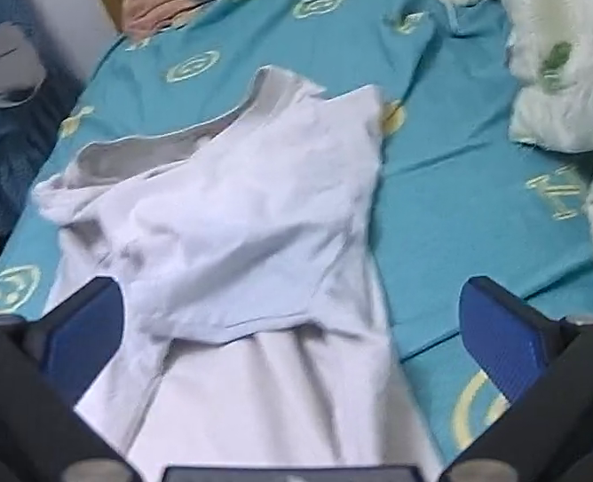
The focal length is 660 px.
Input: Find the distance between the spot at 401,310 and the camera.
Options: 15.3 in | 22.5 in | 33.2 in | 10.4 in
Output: 15.3 in
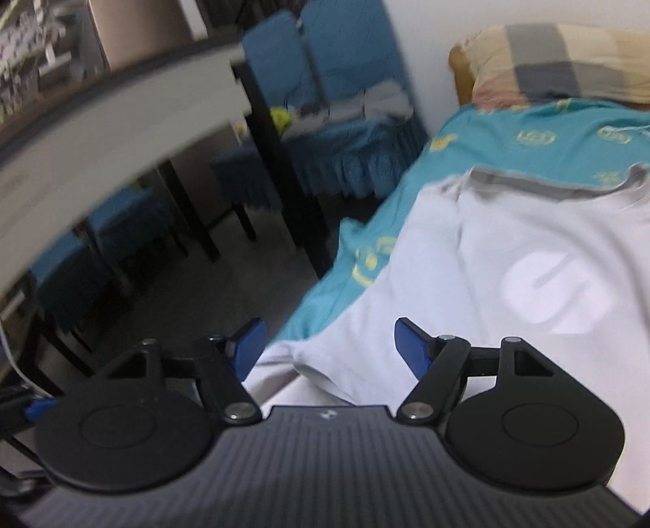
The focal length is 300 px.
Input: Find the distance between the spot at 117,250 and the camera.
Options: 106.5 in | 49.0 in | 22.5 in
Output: 49.0 in
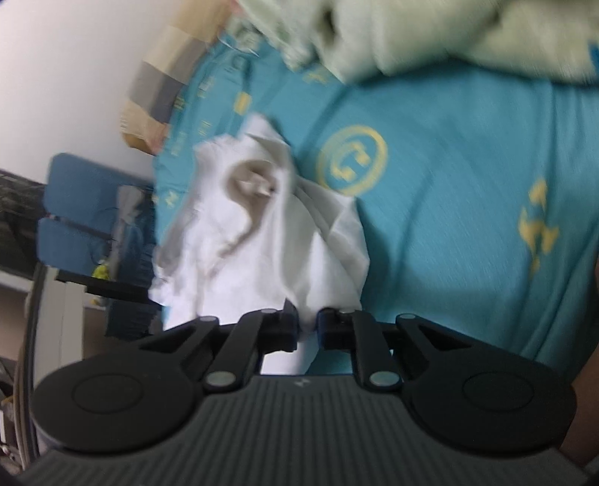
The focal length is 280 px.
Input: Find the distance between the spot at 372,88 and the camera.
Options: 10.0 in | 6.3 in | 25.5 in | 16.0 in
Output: 10.0 in
